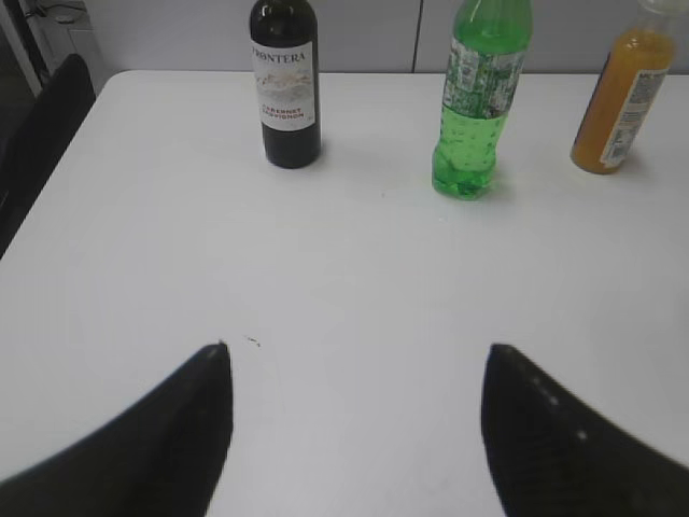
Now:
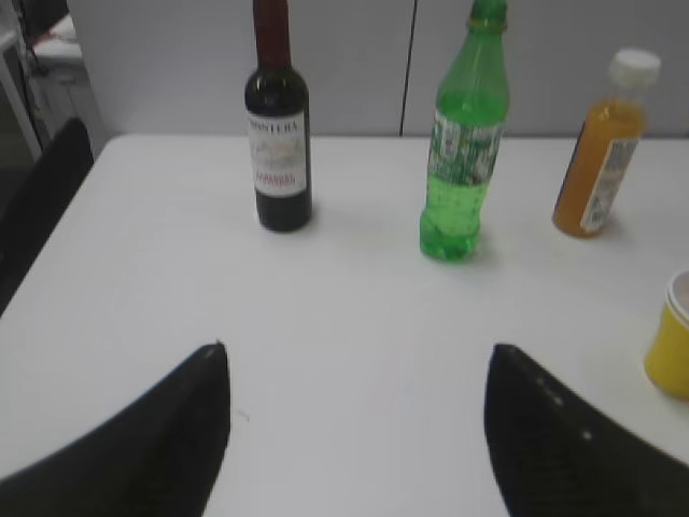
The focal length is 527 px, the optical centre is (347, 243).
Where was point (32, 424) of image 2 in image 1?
[45, 359]
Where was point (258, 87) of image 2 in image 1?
[264, 15]
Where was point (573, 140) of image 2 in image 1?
[595, 75]
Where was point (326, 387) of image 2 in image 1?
[337, 324]
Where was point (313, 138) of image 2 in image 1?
[322, 73]
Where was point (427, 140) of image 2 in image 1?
[442, 74]
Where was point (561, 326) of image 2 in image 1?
[577, 265]
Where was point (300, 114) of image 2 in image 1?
[308, 44]
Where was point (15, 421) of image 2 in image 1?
[28, 356]
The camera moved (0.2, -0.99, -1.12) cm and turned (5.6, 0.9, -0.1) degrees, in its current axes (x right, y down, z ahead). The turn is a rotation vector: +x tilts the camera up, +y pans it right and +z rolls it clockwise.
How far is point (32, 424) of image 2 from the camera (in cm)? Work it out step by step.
Same point in image 1: (45, 359)
Lens distortion: small
With the camera's turn undone = (45, 359) rotated by (-5.6, -0.9, 0.1) degrees = (25, 415)
Shift in y = 415 - 424 = -9 px, too small to triangulate
Depth by eye: about 38.8 cm
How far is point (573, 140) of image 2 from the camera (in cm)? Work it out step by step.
Same point in image 1: (595, 75)
Lens distortion: small
With the camera's turn undone = (595, 75) rotated by (-5.6, -0.9, 0.1) degrees = (579, 132)
Shift in y = 132 - 140 = -8 px, too small to triangulate
Depth by eye: about 72.8 cm
